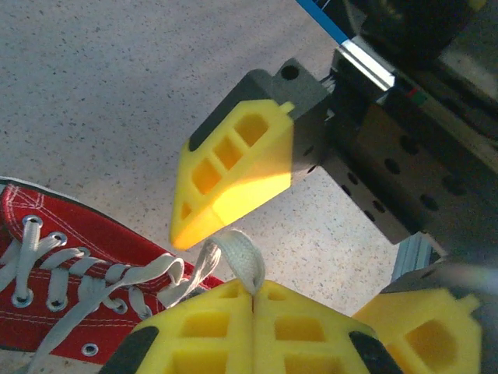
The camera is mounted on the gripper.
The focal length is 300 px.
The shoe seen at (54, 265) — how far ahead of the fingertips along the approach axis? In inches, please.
2.1 inches

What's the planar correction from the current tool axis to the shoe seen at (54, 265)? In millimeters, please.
106 millimeters to the left and 38 millimeters down

